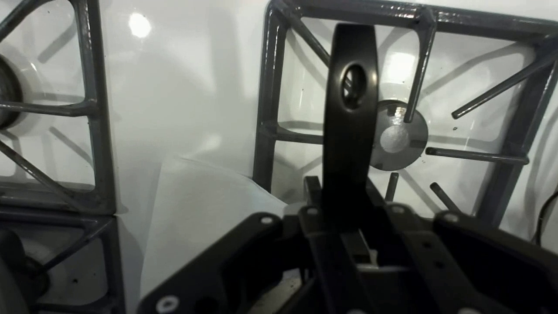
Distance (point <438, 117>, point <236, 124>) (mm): 208
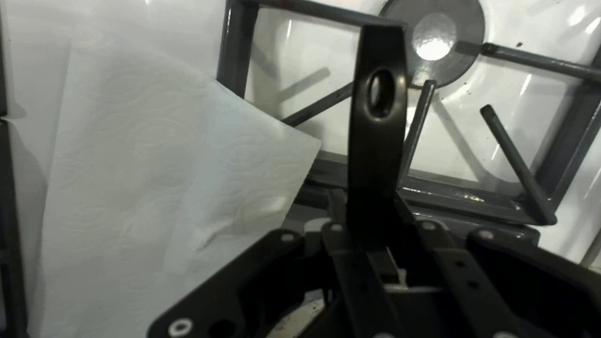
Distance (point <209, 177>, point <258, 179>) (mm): 38
